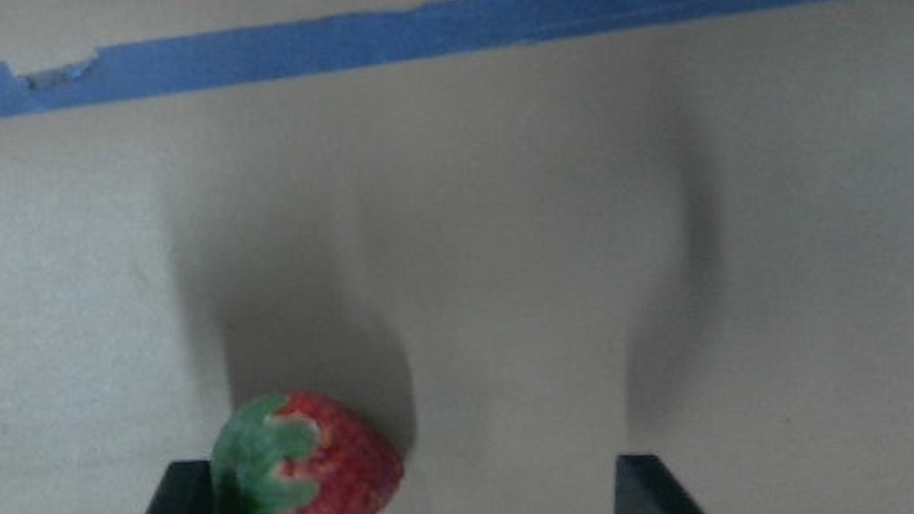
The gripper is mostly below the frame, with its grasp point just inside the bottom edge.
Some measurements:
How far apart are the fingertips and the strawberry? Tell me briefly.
It measures 0.031m.
